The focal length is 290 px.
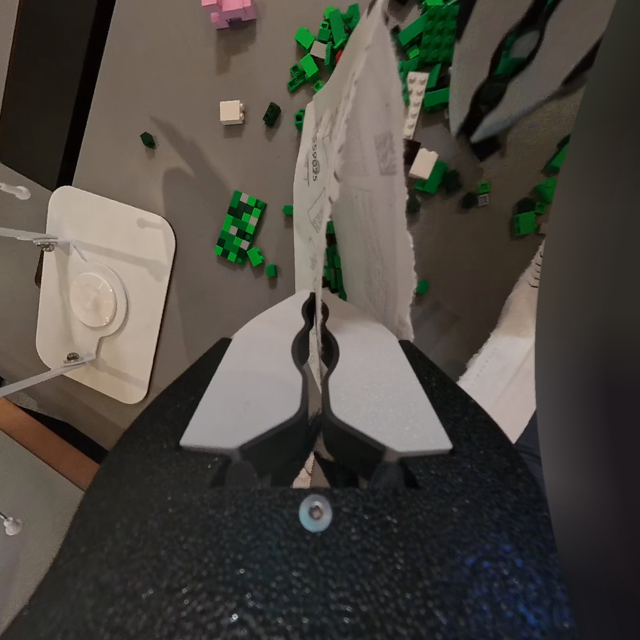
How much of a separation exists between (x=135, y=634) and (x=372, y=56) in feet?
0.439

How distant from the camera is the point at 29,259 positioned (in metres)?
0.339

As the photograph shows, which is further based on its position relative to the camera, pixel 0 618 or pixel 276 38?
pixel 0 618

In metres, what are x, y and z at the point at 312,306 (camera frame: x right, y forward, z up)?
(-0.003, 0.118, 0.006)

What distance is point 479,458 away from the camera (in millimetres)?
64

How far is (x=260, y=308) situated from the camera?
0.953ft

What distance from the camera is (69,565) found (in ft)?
0.151

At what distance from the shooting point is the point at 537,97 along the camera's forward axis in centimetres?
16.8

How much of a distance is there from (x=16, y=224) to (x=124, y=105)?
20.5 cm

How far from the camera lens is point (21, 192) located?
228 millimetres

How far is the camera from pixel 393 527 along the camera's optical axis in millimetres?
49

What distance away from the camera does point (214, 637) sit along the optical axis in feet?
0.124

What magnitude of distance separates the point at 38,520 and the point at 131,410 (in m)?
0.175

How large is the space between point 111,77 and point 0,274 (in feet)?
0.927

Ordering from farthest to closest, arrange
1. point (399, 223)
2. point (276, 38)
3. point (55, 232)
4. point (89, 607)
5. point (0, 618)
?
point (0, 618), point (55, 232), point (276, 38), point (399, 223), point (89, 607)

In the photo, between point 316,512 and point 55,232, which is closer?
point 316,512

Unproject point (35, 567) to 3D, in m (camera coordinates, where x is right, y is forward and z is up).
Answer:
(-0.368, 0.364, -0.319)

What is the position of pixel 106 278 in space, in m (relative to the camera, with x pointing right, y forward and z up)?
(-0.239, 0.311, 0.046)

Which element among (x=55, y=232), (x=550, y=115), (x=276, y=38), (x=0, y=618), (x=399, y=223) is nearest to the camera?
(x=399, y=223)

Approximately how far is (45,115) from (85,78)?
6.5cm

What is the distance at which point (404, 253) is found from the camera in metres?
0.096

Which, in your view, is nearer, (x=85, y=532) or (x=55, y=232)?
(x=85, y=532)

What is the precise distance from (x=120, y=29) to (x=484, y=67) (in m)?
0.336
